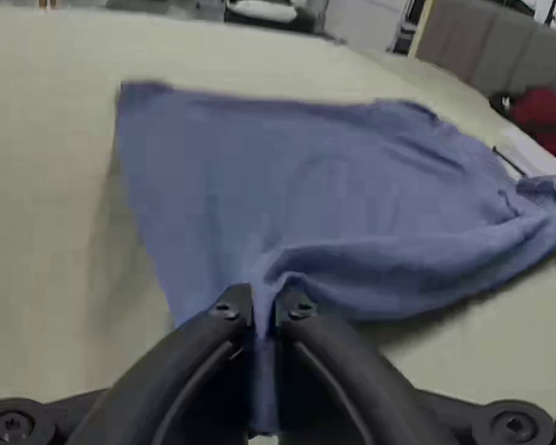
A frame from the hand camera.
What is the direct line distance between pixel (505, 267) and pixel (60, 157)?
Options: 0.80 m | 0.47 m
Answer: 0.47 m
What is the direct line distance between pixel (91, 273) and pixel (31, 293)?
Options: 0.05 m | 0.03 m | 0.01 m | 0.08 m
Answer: 0.05 m
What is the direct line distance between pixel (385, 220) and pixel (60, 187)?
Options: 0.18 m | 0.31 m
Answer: 0.31 m
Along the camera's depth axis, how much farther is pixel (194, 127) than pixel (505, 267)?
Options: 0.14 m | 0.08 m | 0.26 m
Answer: 0.08 m
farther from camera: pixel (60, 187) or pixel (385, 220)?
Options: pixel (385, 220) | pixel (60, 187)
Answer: pixel (385, 220)
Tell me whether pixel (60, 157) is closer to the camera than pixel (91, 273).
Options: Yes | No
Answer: No
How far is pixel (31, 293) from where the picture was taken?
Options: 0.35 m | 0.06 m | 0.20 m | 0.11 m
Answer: 0.20 m
